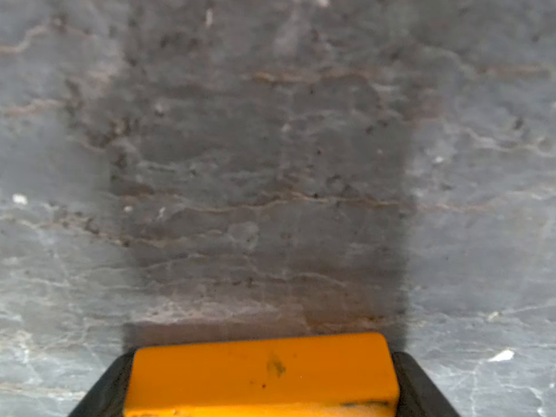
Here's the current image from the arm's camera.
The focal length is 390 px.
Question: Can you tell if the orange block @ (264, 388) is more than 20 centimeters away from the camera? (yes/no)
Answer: No

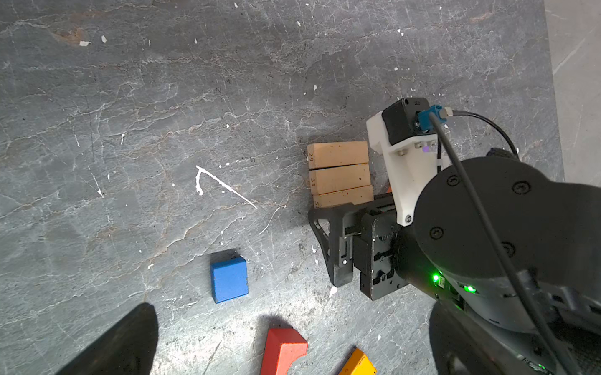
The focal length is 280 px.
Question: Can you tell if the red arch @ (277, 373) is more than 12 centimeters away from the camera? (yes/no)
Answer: Yes

